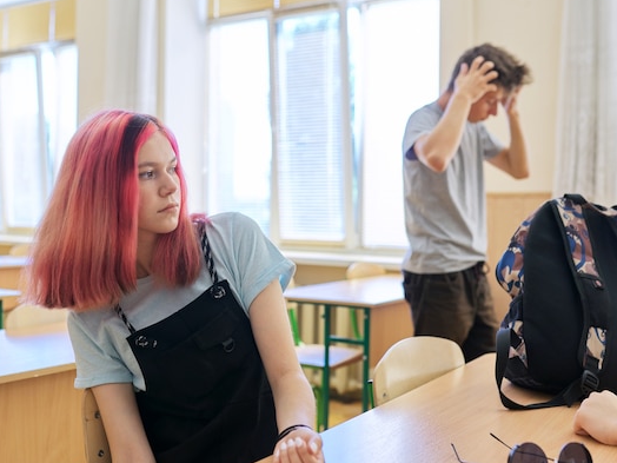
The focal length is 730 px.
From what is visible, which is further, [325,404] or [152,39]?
[152,39]

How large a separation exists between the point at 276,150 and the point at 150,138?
150 inches

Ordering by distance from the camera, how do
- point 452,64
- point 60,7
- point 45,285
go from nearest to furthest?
point 45,285 → point 452,64 → point 60,7

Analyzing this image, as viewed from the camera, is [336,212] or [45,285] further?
[336,212]

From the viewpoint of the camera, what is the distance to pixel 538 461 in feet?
3.25

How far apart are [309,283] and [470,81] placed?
280cm

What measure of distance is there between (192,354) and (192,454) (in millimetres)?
191

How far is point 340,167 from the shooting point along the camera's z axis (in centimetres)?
488

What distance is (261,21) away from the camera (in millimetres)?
5290

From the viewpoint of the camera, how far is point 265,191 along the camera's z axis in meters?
5.27

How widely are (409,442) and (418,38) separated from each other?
3691 mm

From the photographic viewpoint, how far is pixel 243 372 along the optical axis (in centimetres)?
139

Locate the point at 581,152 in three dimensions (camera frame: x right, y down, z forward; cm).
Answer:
(135, -39, 361)

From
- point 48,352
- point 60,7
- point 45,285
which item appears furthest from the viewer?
point 60,7

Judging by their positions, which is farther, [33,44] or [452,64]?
[33,44]

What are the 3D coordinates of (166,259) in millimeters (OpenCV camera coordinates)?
(-263, 52, 1354)

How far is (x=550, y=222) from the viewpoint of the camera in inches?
59.0

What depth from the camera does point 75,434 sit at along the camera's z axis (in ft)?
7.17

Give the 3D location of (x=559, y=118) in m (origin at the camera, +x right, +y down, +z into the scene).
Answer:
(1.28, -0.57, 3.70)

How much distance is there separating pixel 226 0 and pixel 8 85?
9.43 ft

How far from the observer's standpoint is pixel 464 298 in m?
2.34

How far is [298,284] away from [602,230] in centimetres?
356

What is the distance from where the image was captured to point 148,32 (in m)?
5.22
